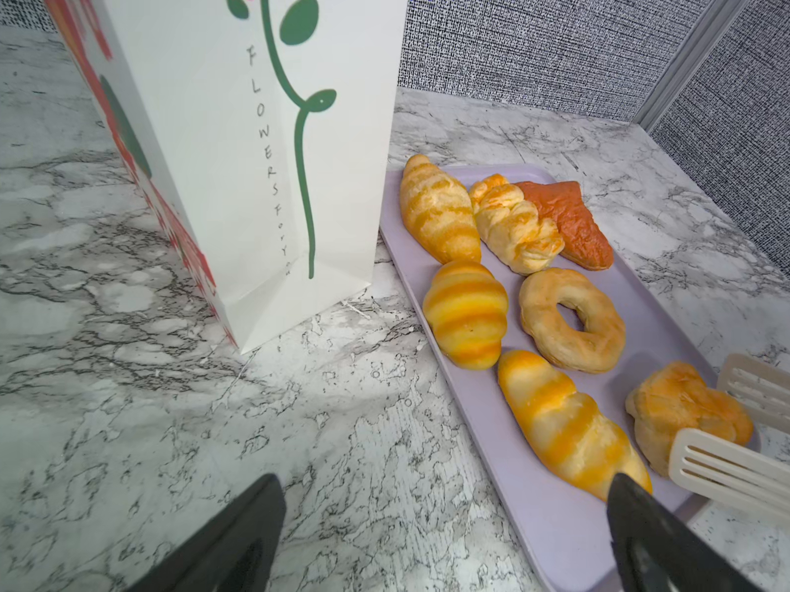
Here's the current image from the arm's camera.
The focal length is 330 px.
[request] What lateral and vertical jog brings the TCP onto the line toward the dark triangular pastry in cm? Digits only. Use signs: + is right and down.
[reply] [14.1, -0.3]
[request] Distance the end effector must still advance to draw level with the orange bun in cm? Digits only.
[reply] 13.1
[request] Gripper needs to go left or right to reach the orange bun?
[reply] right
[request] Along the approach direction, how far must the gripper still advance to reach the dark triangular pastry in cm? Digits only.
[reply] 29.4
